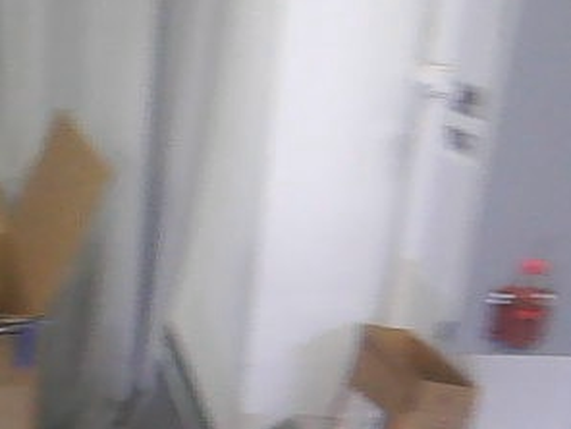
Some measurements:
Compare the point at (326, 6) with the point at (76, 153): which one is closer to the camera?
(1) the point at (76, 153)
(2) the point at (326, 6)
1
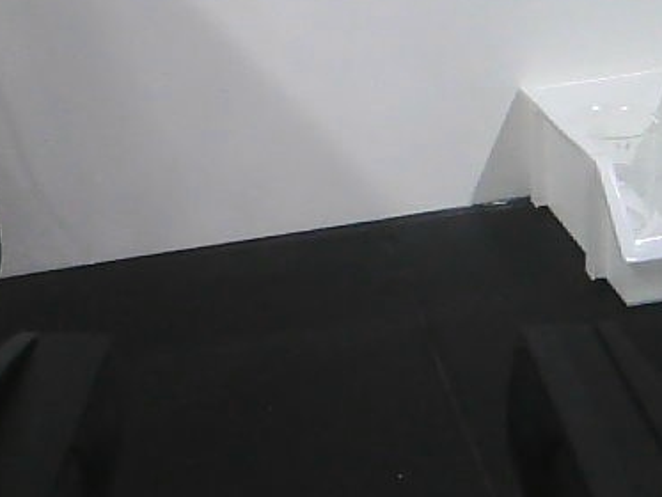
Compare the point at (167, 215) with the point at (132, 485): which one is closer to the camera?
(1) the point at (167, 215)
(2) the point at (132, 485)
2
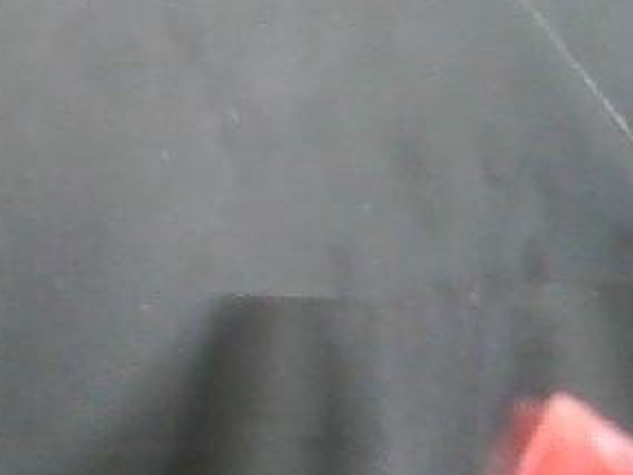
Compare the point at (210, 389) with the point at (113, 385): which one is closer to the camera?
(1) the point at (210, 389)
(2) the point at (113, 385)
1
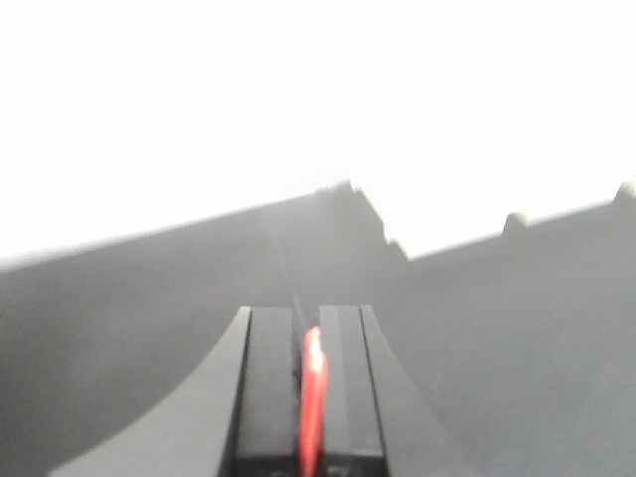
Compare the point at (424, 75) with the point at (237, 21): which one is closer to the camera?
(1) the point at (424, 75)
(2) the point at (237, 21)
2
